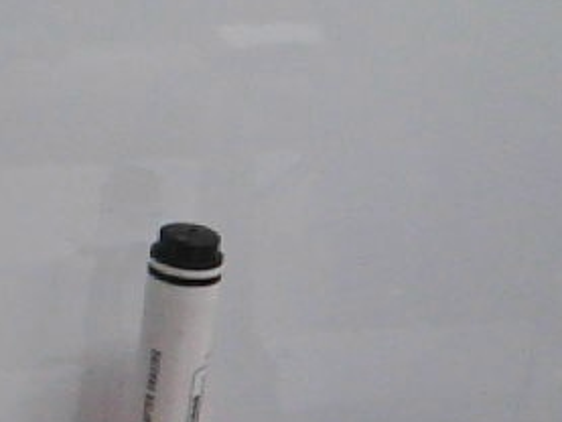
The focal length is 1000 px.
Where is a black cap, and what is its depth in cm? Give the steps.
Pixel: (185, 244)
Opposite edges: (151, 247), (218, 247)
Span in the image = 218 − 151 = 67 px
Real span ≈ 1.3 cm
Depth = focal length × real span ÷ span in the image = 1000 × 1.3 ÷ 67 = 19.4 cm
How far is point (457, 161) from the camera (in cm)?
24.8
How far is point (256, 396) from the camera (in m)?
0.254
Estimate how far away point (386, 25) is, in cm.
22.7
